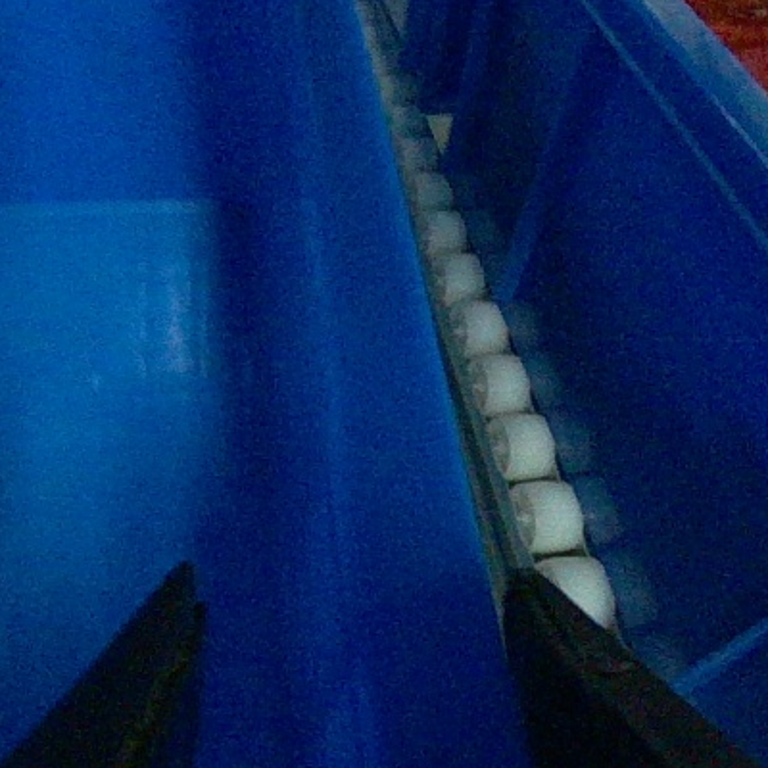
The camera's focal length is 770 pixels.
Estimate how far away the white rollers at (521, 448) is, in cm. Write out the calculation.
Real size ≈ 3.1 cm
Edges: (516, 413), (526, 480)
Apparent size = √((526 - 516)² + (480 - 413)²) = 68 px
Depth = focal length × real size / apparent size = 770 × 3.1 / 68 = 35.1 cm
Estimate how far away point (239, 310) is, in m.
0.336
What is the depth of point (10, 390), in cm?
29.1
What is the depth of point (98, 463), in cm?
28.0
